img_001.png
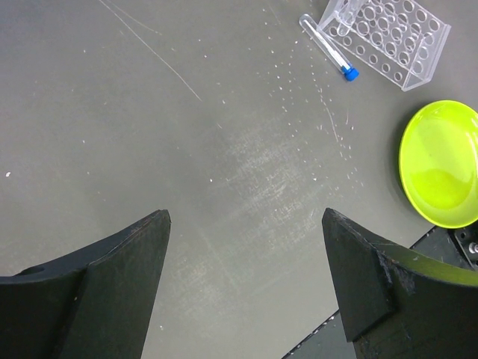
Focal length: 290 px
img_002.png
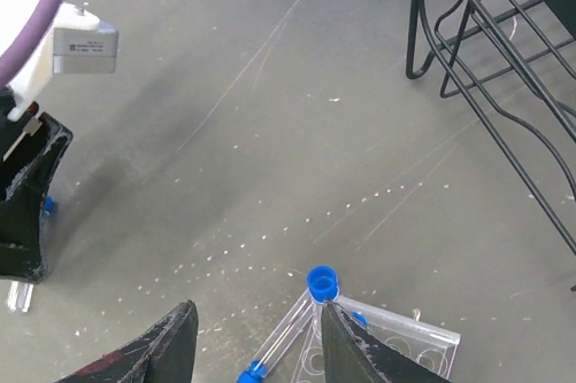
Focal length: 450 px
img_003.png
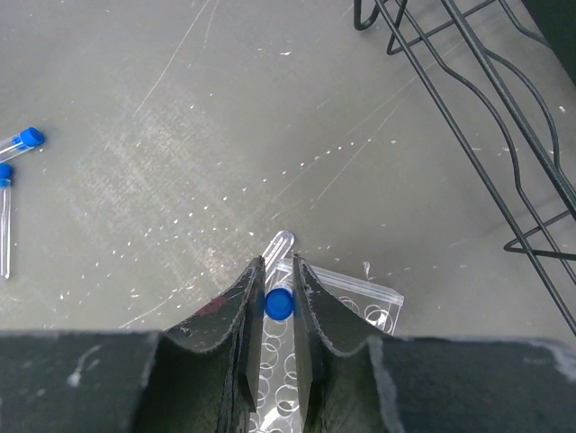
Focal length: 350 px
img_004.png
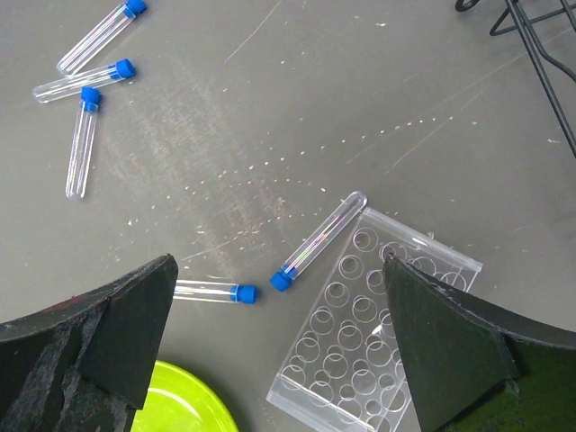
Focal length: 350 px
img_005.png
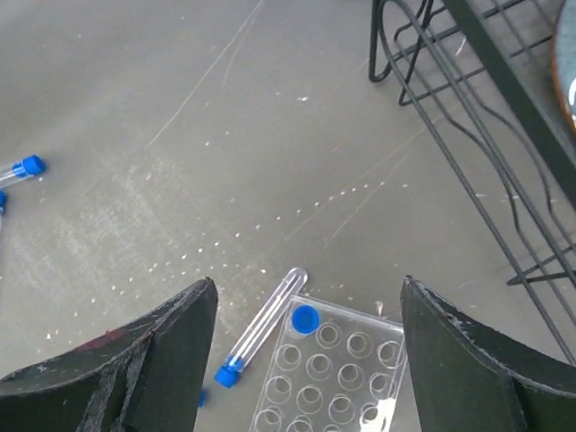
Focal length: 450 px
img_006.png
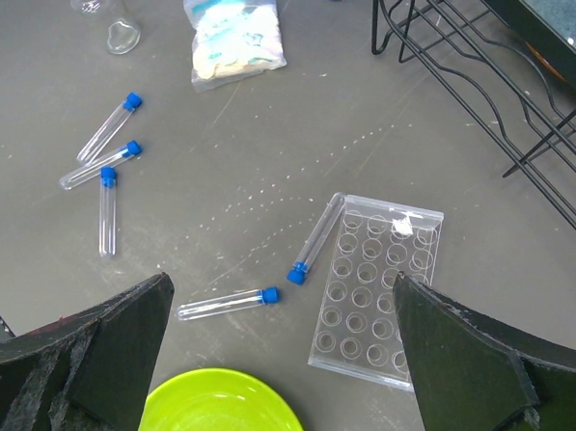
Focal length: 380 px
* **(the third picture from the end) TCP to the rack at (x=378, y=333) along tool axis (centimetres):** 1.2
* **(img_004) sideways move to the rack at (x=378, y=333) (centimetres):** 6.5 to the right
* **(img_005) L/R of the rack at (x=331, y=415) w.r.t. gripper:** right
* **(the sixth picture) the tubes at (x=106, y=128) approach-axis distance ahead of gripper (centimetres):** 24.7
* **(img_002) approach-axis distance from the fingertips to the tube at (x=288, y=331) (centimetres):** 6.2
